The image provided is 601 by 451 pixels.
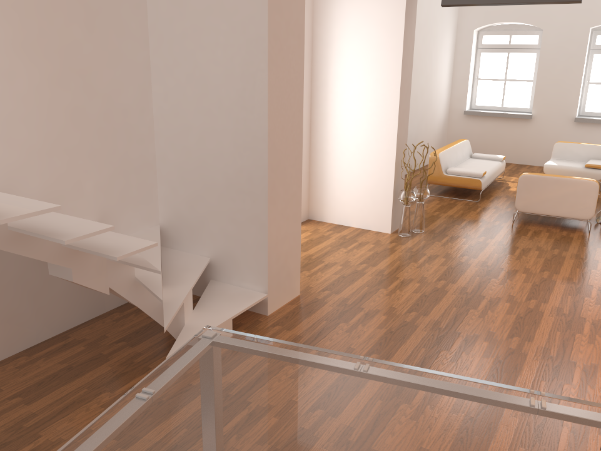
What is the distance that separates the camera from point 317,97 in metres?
6.63

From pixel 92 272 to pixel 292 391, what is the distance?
5.99ft

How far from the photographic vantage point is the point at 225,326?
393 cm

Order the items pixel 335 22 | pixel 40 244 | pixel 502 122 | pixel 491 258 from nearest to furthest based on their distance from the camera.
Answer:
pixel 40 244 → pixel 491 258 → pixel 335 22 → pixel 502 122

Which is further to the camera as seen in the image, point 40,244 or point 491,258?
point 491,258

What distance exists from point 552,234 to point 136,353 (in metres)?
5.10

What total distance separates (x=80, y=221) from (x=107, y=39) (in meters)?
1.70

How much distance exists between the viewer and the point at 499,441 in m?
1.85

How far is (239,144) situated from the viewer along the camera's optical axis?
4.16 metres

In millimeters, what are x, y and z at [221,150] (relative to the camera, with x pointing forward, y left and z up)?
(4258, 608, 575)

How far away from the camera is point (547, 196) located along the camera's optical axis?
6.79 metres

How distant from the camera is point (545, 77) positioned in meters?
10.6

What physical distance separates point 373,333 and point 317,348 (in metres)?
1.80

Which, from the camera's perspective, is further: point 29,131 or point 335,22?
point 335,22

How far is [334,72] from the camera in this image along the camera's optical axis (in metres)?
6.43

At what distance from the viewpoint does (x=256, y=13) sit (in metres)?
3.82

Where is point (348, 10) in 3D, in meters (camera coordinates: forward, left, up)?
(6.17, -0.54, 2.39)

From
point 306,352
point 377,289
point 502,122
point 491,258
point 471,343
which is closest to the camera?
point 306,352

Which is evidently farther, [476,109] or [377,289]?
[476,109]

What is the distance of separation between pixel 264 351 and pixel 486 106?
10.6m

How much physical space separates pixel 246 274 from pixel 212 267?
0.34 meters

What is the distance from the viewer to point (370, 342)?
4.03 metres

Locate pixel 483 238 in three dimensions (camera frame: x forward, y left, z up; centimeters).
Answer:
(645, -214, -15)
